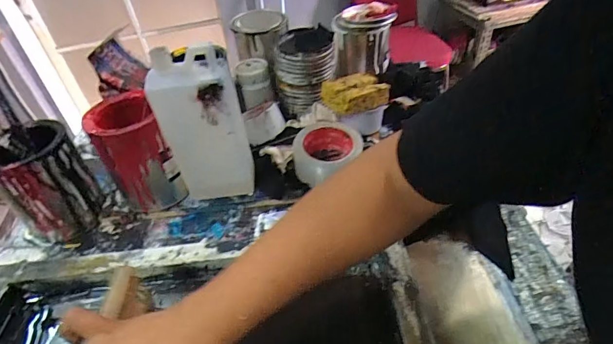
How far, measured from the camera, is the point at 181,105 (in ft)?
1.506

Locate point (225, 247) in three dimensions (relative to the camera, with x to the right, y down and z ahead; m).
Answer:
(-0.101, 0.095, 0.474)

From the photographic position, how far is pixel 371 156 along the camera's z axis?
36.4cm

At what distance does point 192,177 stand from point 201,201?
4.4 centimetres

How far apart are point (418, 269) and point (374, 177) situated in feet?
0.652

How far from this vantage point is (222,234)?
53.5 cm

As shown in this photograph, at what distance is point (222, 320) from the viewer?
11.89 inches

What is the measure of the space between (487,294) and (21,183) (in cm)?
58.4

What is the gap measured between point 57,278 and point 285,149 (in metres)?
0.348

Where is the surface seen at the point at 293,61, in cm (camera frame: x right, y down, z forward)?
(-2.2, -18.2, 62.6)

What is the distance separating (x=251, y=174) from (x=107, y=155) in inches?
7.55

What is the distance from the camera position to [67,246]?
542 millimetres

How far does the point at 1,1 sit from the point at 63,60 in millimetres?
418

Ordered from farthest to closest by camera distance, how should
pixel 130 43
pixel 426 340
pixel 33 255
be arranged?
pixel 130 43, pixel 33 255, pixel 426 340

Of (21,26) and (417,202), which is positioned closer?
(417,202)

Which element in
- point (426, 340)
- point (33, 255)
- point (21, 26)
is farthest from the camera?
point (21, 26)

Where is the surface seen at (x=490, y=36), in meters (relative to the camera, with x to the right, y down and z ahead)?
(0.922, -0.679, 1.896)

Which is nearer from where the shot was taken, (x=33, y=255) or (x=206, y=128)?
(x=206, y=128)

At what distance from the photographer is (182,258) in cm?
46.6

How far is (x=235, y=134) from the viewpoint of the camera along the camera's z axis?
496 mm

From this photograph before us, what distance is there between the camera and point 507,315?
1.365 feet

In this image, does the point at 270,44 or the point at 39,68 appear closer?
the point at 270,44

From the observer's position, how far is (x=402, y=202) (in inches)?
12.96
